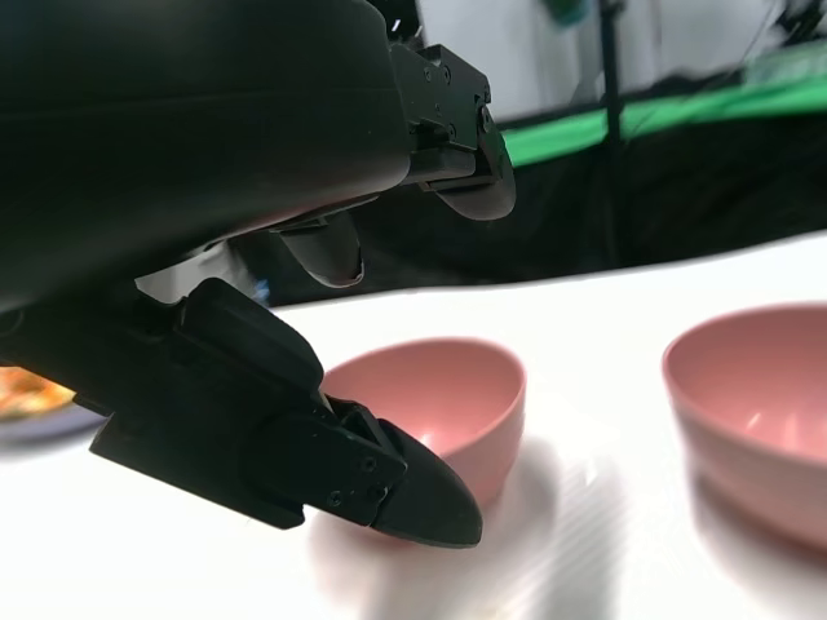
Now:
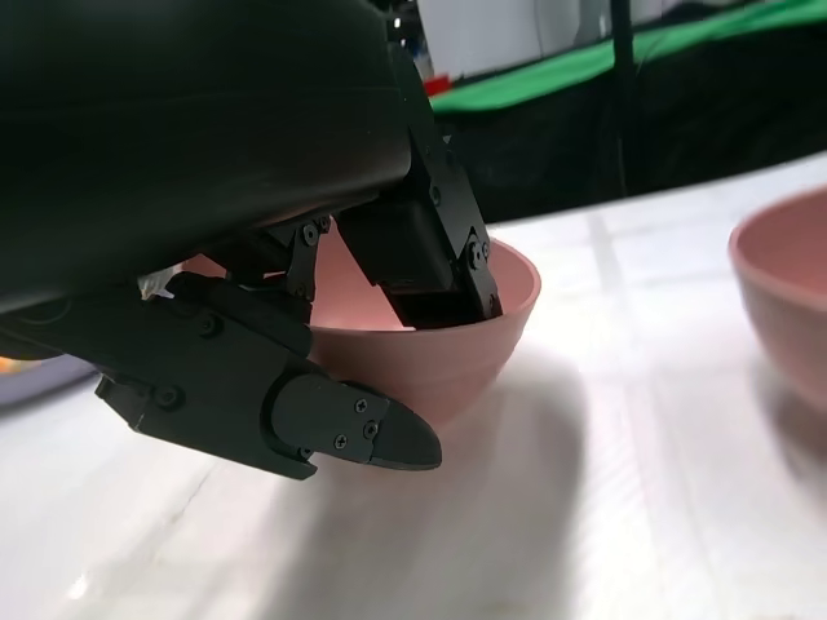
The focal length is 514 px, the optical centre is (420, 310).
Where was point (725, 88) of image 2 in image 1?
[703, 164]
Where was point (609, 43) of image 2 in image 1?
[601, 112]
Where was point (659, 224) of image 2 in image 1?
[633, 301]
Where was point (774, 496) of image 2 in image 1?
[686, 550]
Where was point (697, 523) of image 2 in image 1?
[629, 568]
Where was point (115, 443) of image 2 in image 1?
hidden
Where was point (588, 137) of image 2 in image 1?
[579, 200]
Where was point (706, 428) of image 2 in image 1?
[646, 494]
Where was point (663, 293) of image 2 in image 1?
[628, 371]
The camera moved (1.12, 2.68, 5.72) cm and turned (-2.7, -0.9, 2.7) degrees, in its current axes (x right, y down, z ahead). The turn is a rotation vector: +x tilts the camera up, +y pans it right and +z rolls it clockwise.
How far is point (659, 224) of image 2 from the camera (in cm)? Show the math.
Same point in image 1: (633, 301)
Lens distortion: small
With the camera's turn undone = (633, 301) rotated by (2.7, 0.9, -2.7) degrees = (642, 266)
Disparity in y = 266 - 224 = 42 px
Pixels from centre = 266 - 310 = -44 px
Depth = (focal length * move down - pixels from centre * move ahead) / disparity = (514 * 2.68 - (-44) * 5.72) / 42 = (1377.52 - (-251.68)) / 42 = 1629.2 / 42 = 38.8 cm
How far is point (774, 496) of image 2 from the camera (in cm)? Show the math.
Same point in image 1: (686, 550)
Lens distortion: small
With the camera's turn undone = (686, 550) rotated by (2.7, 0.9, -2.7) degrees = (701, 510)
Disparity in x = 701 - 774 = -73 px
Pixels from centre = 701 - 420 = 281 px
Depth = (focal length * move right - pixels from centre * move ahead) / disparity = (514 * 1.12 - 281 * 5.72) / (-73) = (575.68 - 1607.32) / (-73) = -1031.64 / (-73) = 14.1 cm
